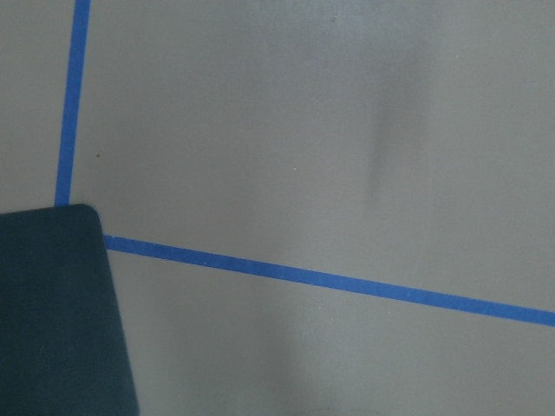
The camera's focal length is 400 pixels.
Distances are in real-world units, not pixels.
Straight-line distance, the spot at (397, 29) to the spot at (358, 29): 2.4 cm.
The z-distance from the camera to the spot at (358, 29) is 24.8 cm.
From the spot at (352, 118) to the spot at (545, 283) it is 17.3 cm.
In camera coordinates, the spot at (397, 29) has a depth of 24.7 cm.
